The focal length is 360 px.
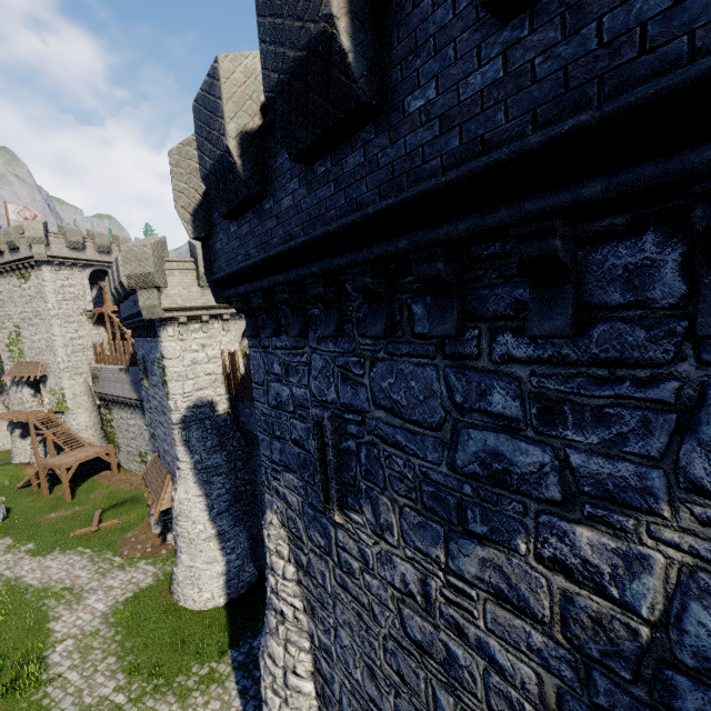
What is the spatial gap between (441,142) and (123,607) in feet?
77.9

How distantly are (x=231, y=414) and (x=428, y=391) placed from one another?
16.1m

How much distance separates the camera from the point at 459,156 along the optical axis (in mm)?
2756

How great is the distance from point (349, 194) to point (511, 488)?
3382 millimetres

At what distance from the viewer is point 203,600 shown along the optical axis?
1703 cm

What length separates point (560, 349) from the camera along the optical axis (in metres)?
2.83

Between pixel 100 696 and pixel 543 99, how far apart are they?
21.1 m

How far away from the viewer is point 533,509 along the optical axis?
319cm

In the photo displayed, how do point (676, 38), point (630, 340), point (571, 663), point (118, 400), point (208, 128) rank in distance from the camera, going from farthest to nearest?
point (118, 400), point (208, 128), point (571, 663), point (630, 340), point (676, 38)

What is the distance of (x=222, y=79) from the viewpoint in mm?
4832

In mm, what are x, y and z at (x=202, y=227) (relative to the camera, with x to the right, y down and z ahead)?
(-3166, -2659, 7367)

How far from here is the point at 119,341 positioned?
33.6 metres

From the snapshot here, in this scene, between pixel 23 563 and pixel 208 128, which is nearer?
pixel 208 128

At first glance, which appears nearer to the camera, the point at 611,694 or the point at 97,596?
the point at 611,694

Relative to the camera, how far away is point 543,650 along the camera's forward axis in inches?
130

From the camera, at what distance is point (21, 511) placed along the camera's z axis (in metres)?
27.9

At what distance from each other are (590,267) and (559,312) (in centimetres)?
38

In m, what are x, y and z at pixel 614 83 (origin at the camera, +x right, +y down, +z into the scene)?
(1.43, -1.50, 1.96)

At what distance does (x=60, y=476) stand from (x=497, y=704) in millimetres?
35809

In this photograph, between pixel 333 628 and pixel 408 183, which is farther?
pixel 333 628

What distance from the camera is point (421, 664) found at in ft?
15.5

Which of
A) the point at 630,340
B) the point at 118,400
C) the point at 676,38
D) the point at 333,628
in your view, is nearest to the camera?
the point at 676,38

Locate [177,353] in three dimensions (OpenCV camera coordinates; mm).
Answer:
(-8284, -77, 16516)
